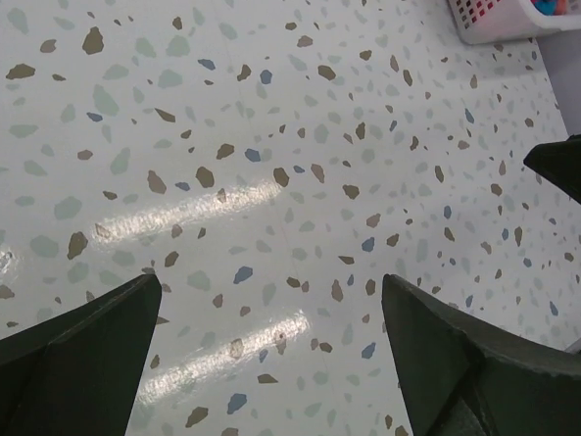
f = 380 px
The camera is separated from the surface at (446, 228) by 44 cm.
The estimated depth of the surface at (142, 79) from the camera is 32 cm.
In terms of distance to the camera, between the surface at (271, 54) and the surface at (24, 220) the larger belongs to the surface at (271, 54).
By my estimate, the surface at (83, 338) is 9 cm from the camera.
From the viewpoint of this photo, the surface at (429, 102) is 46 cm away.
Taking depth into account, the surface at (142, 79) and the surface at (446, 228) are 35 cm apart.
The surface at (176, 231) appears at a camera distance of 31 cm.
